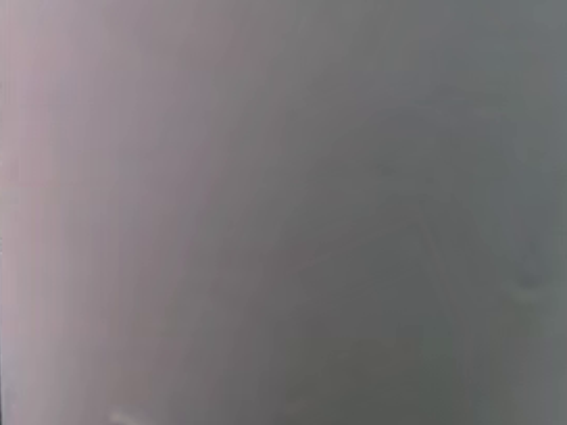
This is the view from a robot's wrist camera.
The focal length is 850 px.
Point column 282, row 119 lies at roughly 51 millimeters from the camera.
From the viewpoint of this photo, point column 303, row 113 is 51 millimeters away.
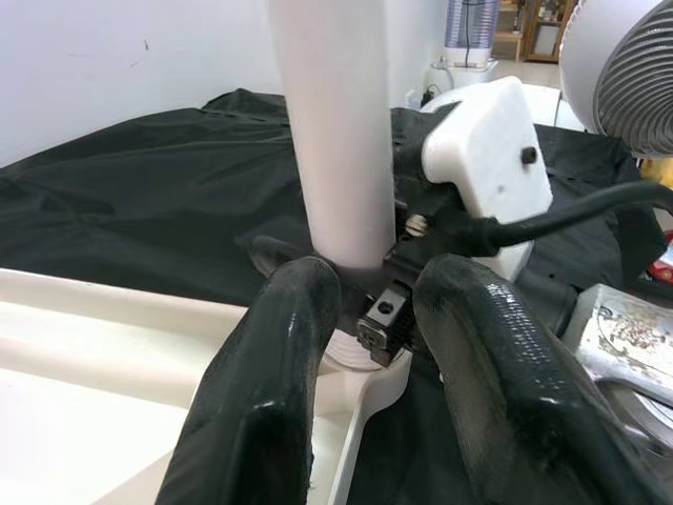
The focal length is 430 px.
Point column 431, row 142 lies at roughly 133 millimeters from the camera.
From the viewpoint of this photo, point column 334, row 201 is 145 millimeters away.
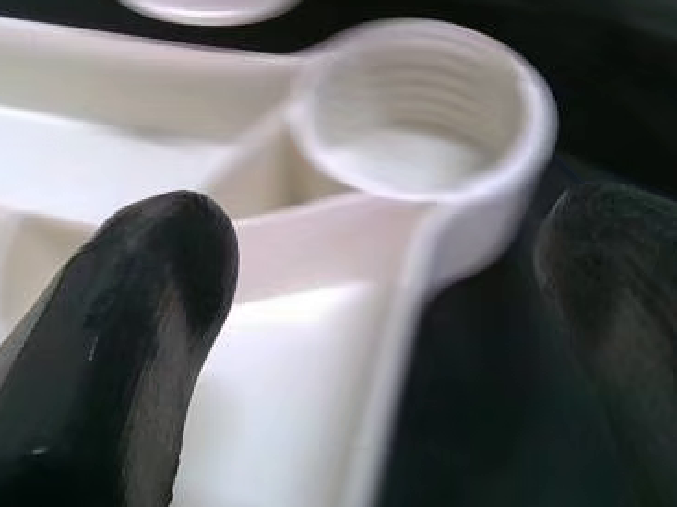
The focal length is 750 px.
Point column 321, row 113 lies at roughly 180 millimeters from the camera.
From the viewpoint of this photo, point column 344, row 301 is 154 millimeters away.
